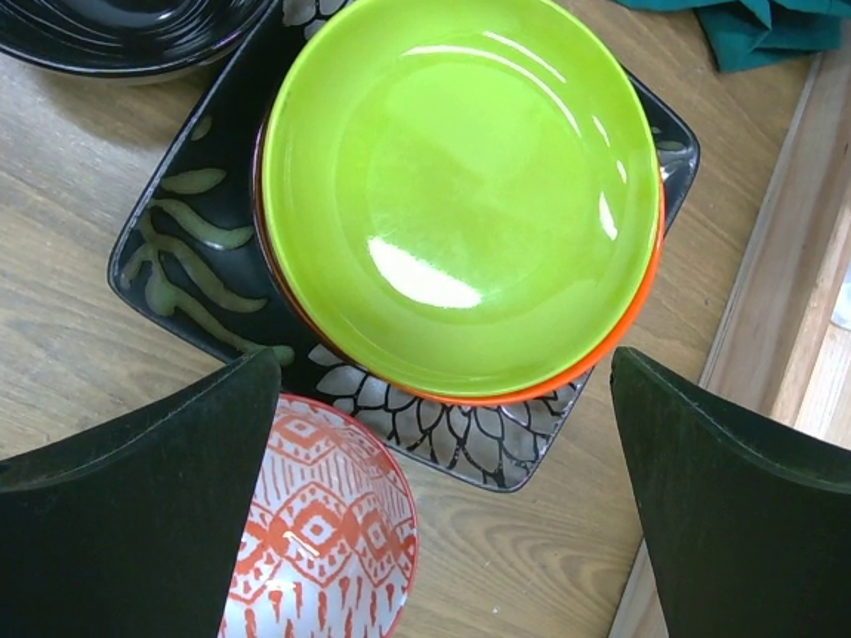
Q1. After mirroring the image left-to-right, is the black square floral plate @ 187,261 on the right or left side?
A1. right

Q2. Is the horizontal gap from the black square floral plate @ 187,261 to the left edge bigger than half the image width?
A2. no

